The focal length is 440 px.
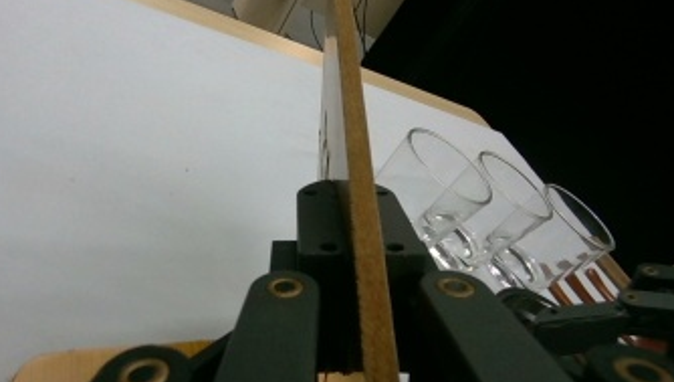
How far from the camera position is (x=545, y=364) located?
0.055 metres

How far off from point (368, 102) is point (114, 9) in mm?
294

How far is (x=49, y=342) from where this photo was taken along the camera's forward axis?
17.4 centimetres

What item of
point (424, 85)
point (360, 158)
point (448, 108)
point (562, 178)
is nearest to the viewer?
point (360, 158)

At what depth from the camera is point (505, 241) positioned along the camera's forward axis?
35.7cm

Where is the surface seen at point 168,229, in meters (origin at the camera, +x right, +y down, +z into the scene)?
(-0.098, 0.022, 0.247)

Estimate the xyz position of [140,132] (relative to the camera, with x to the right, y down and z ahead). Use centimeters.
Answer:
(-13.4, -4.0, 28.8)

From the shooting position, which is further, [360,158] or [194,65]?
[194,65]

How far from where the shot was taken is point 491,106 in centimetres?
158.1

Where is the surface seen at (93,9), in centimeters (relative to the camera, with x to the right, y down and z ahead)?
(-20.8, -15.6, 35.6)

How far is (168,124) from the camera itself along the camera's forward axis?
1.013ft

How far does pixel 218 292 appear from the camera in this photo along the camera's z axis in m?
0.238

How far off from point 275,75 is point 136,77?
161mm

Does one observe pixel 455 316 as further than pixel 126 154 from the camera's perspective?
No

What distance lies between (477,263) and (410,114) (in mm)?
260

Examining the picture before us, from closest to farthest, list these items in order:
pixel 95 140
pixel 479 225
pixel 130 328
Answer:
pixel 130 328 < pixel 95 140 < pixel 479 225

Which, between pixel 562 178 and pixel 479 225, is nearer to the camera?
pixel 479 225

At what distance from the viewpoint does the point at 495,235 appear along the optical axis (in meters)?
0.353

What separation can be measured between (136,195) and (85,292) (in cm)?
7.0

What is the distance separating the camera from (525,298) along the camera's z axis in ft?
1.063

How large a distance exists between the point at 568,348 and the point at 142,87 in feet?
1.034

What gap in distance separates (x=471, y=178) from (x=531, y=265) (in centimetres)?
12.1

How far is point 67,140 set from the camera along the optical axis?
24.9 centimetres
